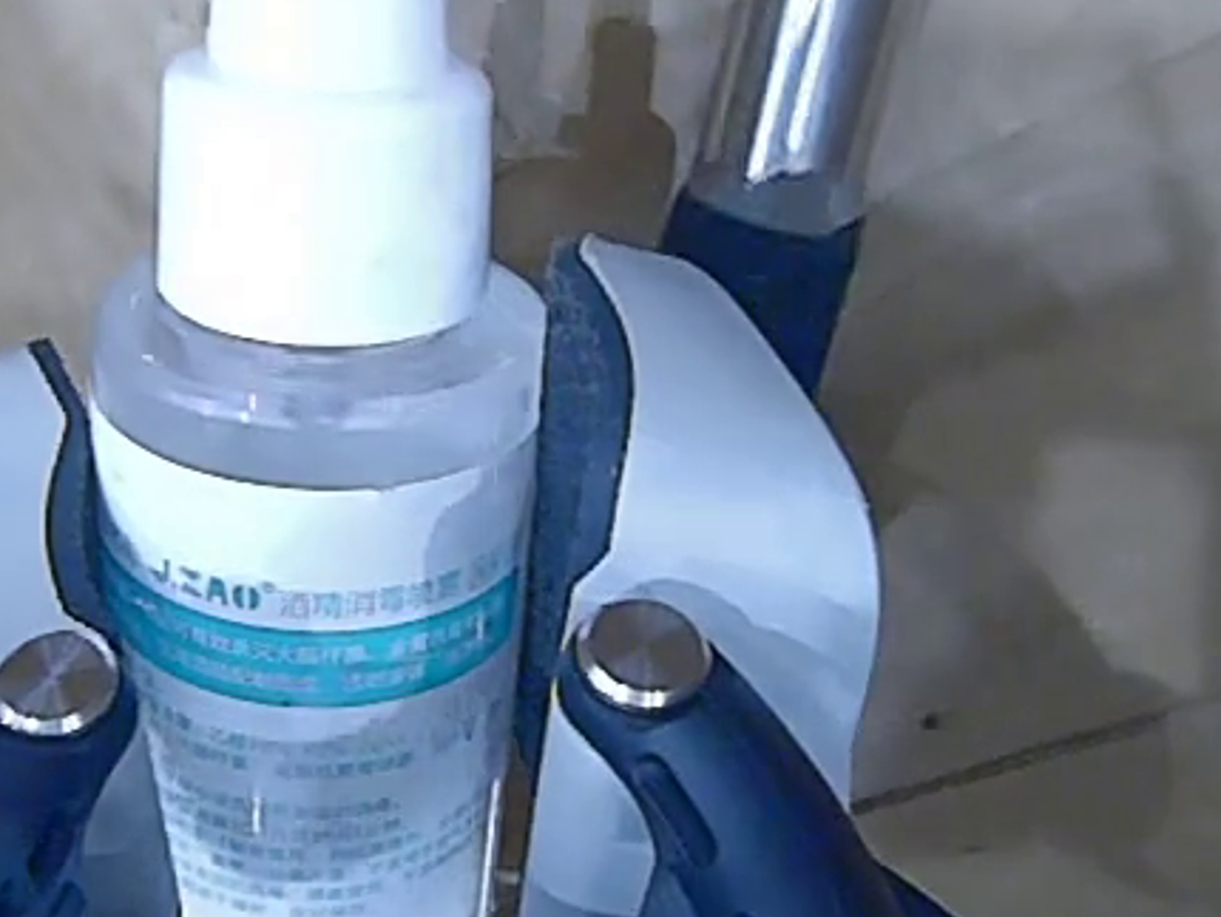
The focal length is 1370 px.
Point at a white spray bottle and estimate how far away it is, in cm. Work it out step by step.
Position in the image: (319, 381)
Edges: (99, 432), (529, 467)
Apparent size = sqrt((529 - 99)^2 + (467 - 432)^2) = 431 px
True size: about 3.2 cm
Depth = focal length * true size / apparent size = 1370 * 3.2 / 431 = 10.2 cm
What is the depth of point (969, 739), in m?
0.145
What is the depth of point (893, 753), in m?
0.149
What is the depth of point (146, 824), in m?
0.089
